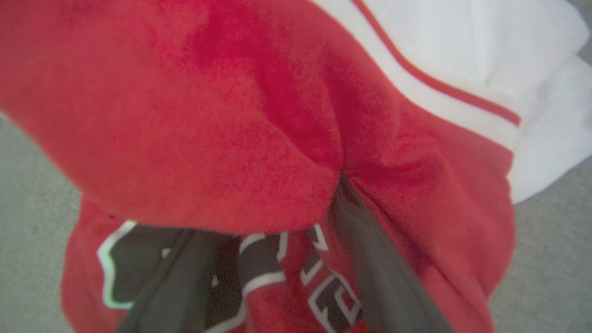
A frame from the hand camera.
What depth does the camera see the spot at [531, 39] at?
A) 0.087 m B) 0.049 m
A
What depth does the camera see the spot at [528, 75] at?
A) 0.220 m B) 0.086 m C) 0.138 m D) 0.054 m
B
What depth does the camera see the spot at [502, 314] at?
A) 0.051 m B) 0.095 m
B
